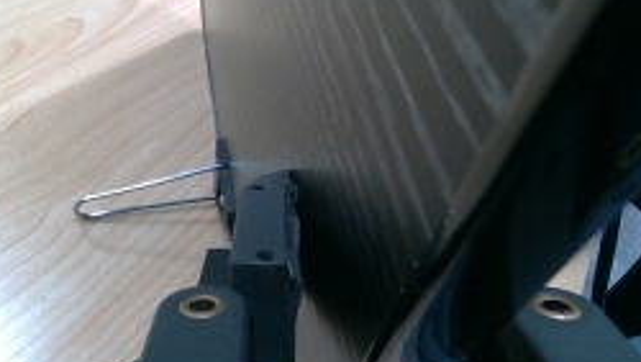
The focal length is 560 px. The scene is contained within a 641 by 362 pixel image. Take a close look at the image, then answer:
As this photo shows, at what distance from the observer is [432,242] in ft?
0.20

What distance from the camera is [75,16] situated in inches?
13.05

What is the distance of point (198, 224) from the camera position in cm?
27.7

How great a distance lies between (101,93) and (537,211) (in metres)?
0.29

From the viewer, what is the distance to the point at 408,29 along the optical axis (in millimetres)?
65

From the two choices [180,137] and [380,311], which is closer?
[380,311]

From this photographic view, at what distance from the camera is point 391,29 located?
0.07 m

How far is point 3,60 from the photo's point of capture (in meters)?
0.29

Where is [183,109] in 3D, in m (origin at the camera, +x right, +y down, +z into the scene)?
(-0.080, -0.041, 0.322)

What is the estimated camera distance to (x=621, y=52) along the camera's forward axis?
0.04 meters

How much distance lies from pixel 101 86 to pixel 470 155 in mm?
292

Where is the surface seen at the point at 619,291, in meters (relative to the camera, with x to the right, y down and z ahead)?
(0.246, 0.092, 0.468)

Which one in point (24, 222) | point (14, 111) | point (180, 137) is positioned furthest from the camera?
point (180, 137)

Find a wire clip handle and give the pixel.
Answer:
(139,196)

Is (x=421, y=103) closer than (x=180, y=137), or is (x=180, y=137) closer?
(x=421, y=103)

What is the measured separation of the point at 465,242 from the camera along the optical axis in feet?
0.18

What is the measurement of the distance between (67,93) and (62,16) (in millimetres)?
64
